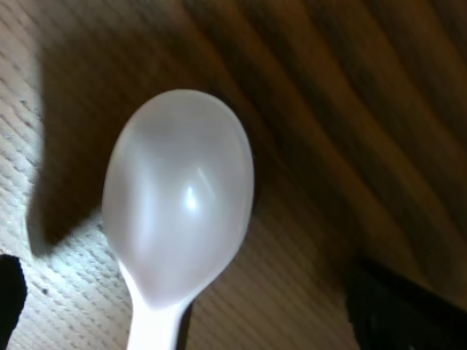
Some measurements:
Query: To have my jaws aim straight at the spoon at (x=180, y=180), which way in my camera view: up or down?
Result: up
